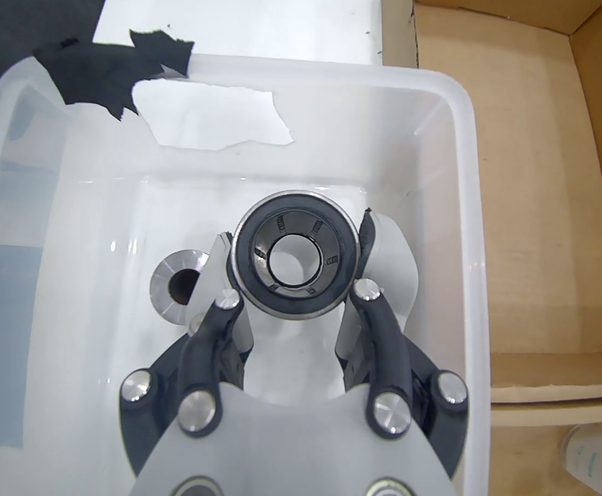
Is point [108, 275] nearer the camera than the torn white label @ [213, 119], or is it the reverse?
the torn white label @ [213, 119]
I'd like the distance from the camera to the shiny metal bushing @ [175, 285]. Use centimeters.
13cm
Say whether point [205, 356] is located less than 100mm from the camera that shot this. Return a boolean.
true
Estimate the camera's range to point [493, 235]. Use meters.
0.19m
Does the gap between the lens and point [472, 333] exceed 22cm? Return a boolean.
false
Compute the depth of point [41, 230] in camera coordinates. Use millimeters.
124mm
